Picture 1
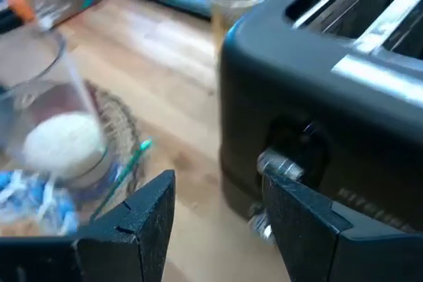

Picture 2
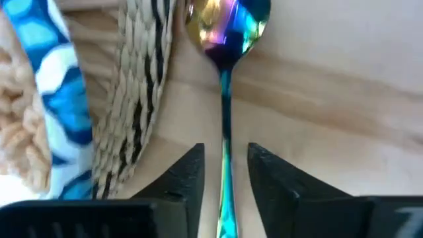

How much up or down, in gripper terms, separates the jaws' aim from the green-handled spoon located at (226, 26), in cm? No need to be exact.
up 6

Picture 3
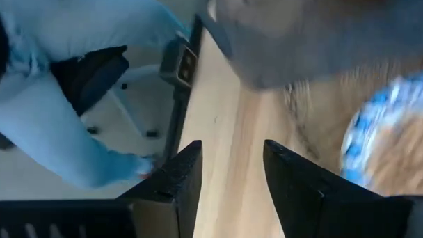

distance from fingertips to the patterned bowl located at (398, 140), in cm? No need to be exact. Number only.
22

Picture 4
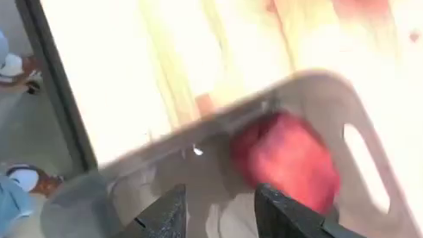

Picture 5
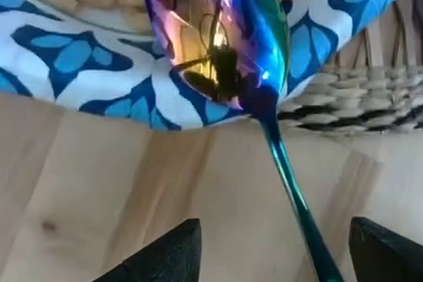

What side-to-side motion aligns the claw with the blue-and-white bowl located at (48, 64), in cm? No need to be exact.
left 7

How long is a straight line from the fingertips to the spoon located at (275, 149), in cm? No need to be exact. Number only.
5

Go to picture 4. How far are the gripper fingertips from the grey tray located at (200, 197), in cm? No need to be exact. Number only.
13

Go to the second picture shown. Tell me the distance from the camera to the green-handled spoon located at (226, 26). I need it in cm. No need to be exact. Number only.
9

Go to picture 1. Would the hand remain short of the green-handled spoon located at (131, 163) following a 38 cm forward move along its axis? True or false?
false

